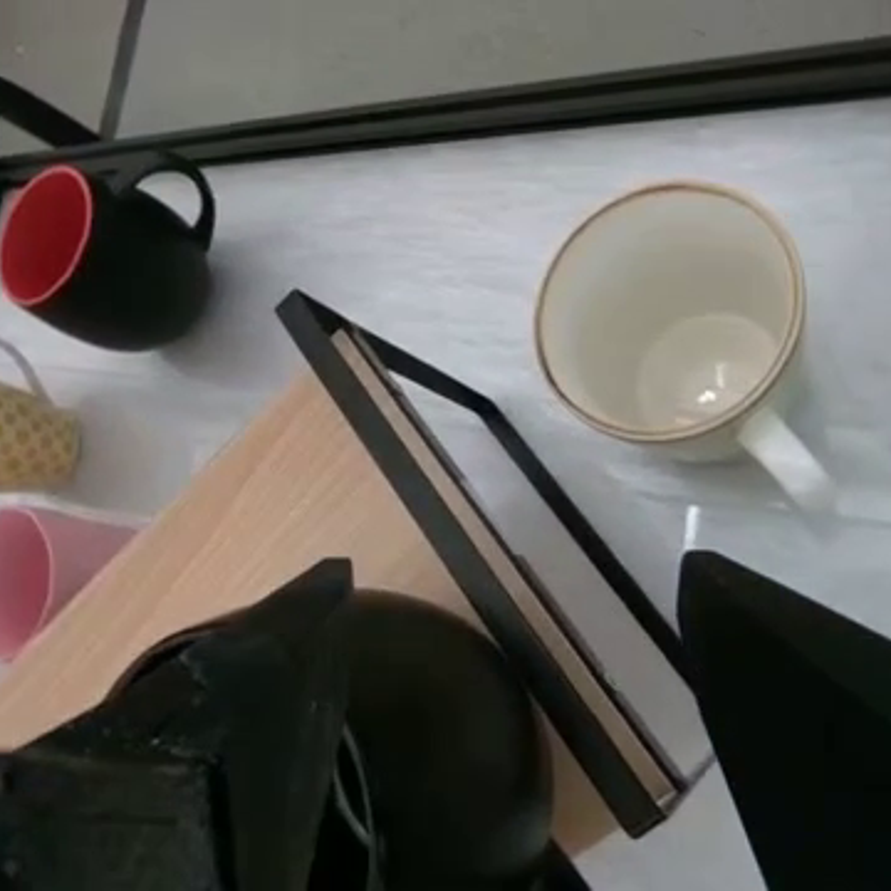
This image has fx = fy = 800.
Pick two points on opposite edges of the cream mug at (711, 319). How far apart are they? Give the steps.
Real size ~ 9.0 cm
Edge pixels: (664, 450), (754, 201)
Size in the image = sqrt((754 - 664)**2 + (450 - 201)**2) = 265 px
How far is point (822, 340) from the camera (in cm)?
36.5
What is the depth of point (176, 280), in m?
0.499
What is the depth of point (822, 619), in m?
0.083
